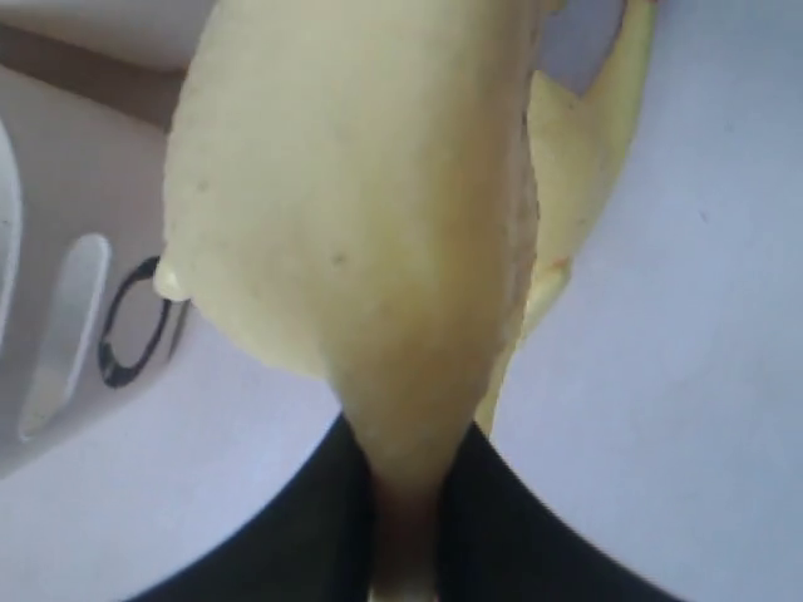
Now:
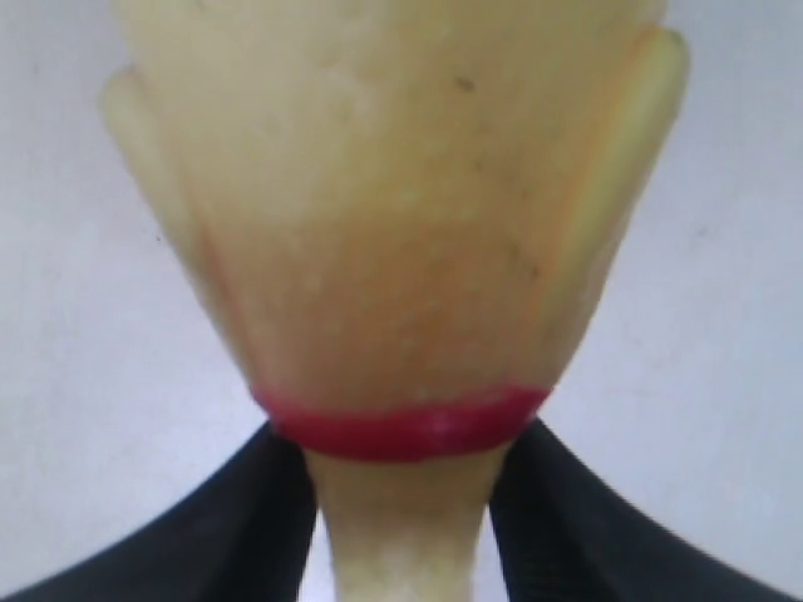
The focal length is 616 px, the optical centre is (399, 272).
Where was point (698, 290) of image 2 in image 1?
[676, 408]
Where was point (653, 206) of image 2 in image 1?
[665, 357]
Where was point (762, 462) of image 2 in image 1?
[685, 517]
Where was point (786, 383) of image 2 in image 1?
[710, 477]
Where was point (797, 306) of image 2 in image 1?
[727, 438]
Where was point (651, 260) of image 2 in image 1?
[656, 384]
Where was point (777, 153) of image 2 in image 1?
[737, 355]
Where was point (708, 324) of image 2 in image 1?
[676, 428]
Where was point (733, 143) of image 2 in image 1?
[715, 342]
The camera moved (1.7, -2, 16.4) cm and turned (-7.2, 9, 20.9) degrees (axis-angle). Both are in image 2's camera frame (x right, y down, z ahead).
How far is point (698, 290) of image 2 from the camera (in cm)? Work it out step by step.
Match in image 1: (676, 408)
Lens distortion: small
With the camera's turn undone = (676, 408) rotated by (7.2, -9, -20.9) degrees = (580, 242)
Parallax in x = 580 - 698 = -118 px
Pixels from centre = 580 - 399 = 181 px
Depth = (focal length * move right - pixels from centre * move ahead) / parallax = (616 * 1.7 - 181 * 16.4) / (-118) = (1047.2 - 2968.4) / (-118) = -1921.2 / (-118) = 16.3 cm
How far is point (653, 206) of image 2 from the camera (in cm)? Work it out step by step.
Match in image 1: (665, 357)
Lens distortion: small
With the camera's turn undone = (665, 357) rotated by (7.2, -9, -20.9) degrees = (557, 200)
Parallax in x = 557 - 653 = -96 px
Pixels from centre = 557 - 399 = 158 px
Depth = (focal length * move right - pixels from centre * move ahead) / parallax = (616 * 1.7 - 158 * 16.4) / (-96) = (1047.2 - 2591.2) / (-96) = -1544 / (-96) = 16.1 cm
